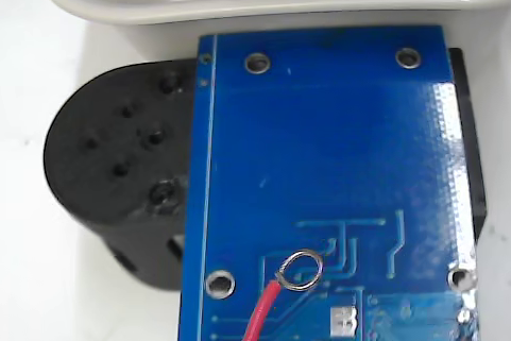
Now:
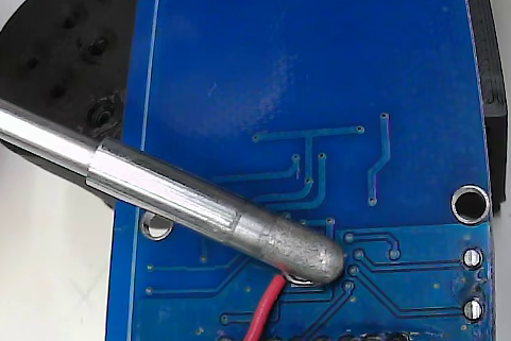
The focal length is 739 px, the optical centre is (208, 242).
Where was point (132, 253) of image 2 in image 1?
[198, 308]
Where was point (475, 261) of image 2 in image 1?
[466, 319]
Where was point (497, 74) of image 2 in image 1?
[480, 182]
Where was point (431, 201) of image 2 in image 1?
[434, 275]
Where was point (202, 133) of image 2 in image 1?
[256, 217]
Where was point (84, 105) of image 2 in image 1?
[145, 185]
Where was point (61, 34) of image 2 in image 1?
[119, 121]
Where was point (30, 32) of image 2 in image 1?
[89, 115]
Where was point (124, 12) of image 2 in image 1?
[179, 109]
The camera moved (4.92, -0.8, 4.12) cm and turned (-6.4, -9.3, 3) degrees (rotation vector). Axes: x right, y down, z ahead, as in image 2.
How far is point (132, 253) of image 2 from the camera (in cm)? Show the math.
Same point in image 1: (198, 308)
Lens distortion: small
With the camera's turn undone = (198, 308) rotated by (6.4, 9.3, -3) degrees = (320, 223)
Parallax in x = 320 - 132 = 188 px
Pixels from centre = 320 - 208 = 112 px
Depth = (focal length · move right - pixels from centre · move ahead) / parallax = (739 · 4.92 - 112 · 4.12) / 188 = (3635.88 - 461.44) / 188 = 3174.44 / 188 = 16.9 cm
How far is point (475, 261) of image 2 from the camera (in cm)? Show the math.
Same point in image 1: (466, 319)
Lens distortion: too large to triangulate
Estimated depth ≈ 13.7 cm
